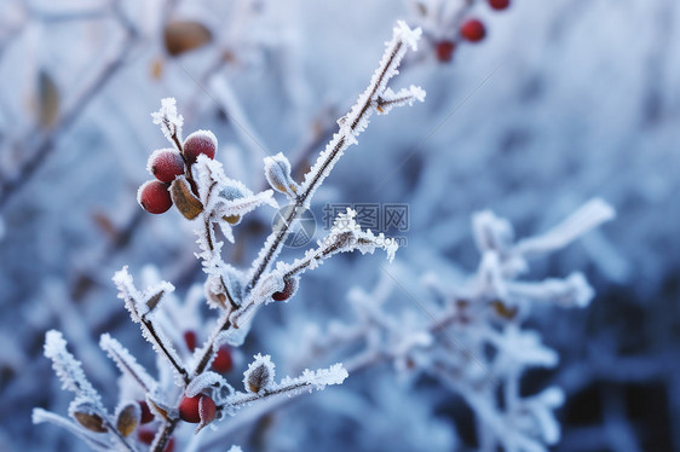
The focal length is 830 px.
So how far away from us is the small bud at column 185, row 198 in this picture?
19.8 centimetres.
Measure longest side of the small bud at column 185, row 198.
1.0 centimetres.
Need to know how long the berry cluster at column 173, row 169 is before moving on.
2.4 centimetres.
